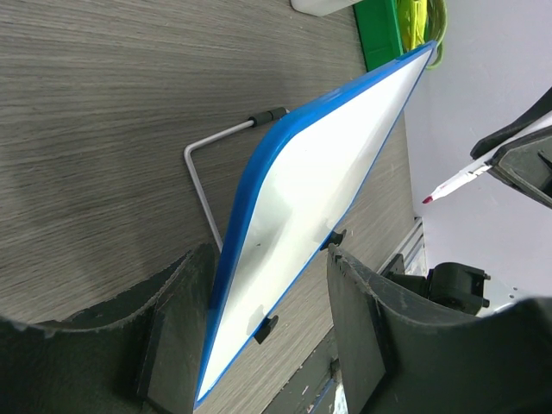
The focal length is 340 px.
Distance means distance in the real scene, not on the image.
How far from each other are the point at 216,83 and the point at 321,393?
1.214ft

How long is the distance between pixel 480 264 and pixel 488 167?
666mm

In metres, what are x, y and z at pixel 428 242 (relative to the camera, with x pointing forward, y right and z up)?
(0.840, 0.377, -0.084)

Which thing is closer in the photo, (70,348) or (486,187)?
(70,348)

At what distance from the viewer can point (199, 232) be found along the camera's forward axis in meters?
0.263

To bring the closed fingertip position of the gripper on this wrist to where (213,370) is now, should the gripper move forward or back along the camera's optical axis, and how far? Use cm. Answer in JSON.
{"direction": "forward", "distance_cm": 4.6}

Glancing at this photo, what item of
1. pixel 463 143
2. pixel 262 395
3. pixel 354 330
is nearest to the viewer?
pixel 354 330

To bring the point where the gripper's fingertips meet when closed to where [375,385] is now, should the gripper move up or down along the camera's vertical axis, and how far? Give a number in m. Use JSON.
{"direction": "down", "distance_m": 0.023}

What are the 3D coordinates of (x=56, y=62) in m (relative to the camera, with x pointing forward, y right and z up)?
(0.184, -0.121, 0.080)

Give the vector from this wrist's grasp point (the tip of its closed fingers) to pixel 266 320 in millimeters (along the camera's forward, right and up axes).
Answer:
(135, -6, -75)

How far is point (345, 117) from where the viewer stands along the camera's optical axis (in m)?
0.148

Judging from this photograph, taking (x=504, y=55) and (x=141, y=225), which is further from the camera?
(x=504, y=55)

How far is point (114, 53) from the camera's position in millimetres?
211

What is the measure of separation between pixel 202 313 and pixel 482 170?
213mm

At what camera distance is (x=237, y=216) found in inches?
4.17

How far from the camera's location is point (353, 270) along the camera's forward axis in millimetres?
107

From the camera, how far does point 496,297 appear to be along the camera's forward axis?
1.601 feet

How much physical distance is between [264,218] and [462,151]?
74.0 centimetres

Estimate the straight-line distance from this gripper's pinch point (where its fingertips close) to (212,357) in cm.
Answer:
7.0

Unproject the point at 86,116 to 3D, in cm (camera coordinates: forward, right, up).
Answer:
(19.6, -11.1, 5.4)

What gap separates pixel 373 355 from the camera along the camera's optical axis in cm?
8.1

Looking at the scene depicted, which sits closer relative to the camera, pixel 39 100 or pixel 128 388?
pixel 128 388

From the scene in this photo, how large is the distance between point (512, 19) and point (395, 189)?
14.80 inches

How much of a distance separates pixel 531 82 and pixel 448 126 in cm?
15.8

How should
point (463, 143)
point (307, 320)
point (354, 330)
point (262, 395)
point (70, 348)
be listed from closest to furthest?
point (70, 348), point (354, 330), point (262, 395), point (307, 320), point (463, 143)

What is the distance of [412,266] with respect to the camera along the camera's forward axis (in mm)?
759

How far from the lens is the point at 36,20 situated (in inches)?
6.97
